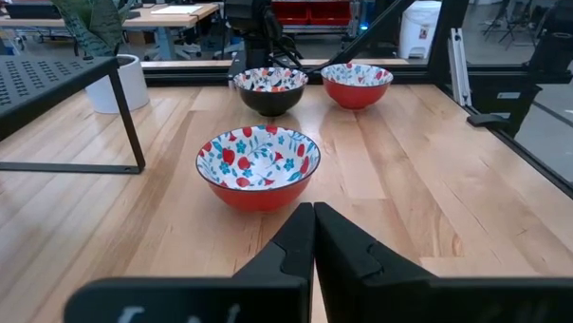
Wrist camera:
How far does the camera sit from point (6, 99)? Approximately 8.6 in.
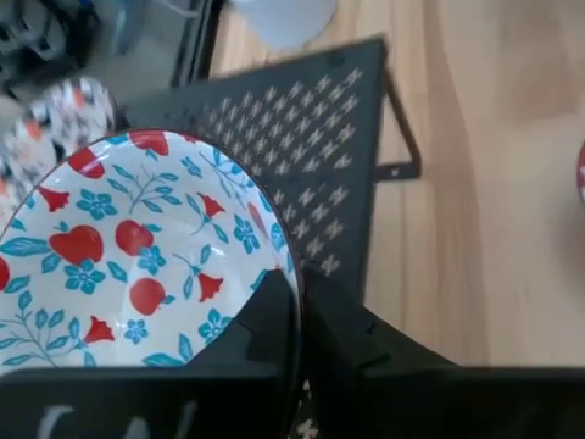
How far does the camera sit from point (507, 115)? Approximately 11.9 in.
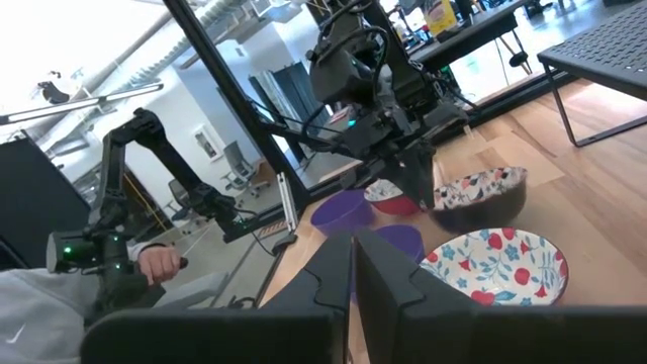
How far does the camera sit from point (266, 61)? Approximately 163.2 in.
